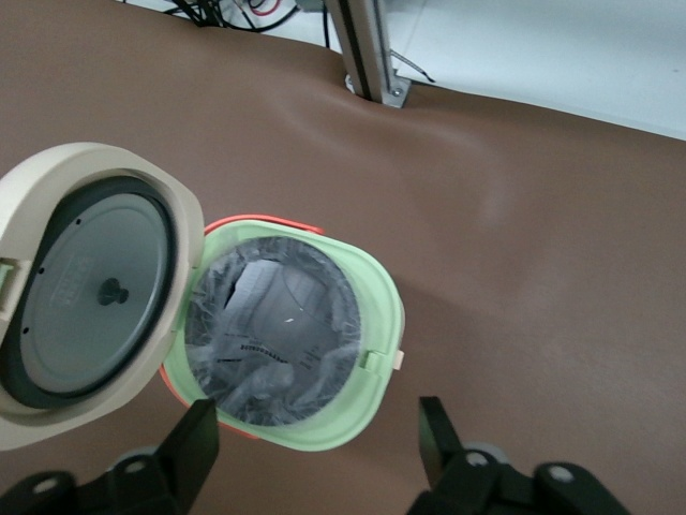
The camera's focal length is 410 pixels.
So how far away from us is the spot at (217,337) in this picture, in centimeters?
33 cm or so.
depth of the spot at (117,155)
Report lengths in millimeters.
Looks like 242 mm.
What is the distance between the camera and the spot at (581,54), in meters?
I'd say 0.48 m.
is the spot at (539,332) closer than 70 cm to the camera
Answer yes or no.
Yes.
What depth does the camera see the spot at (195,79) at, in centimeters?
Close to 57 cm.
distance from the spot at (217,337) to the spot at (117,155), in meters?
About 0.15 m, straight-line.
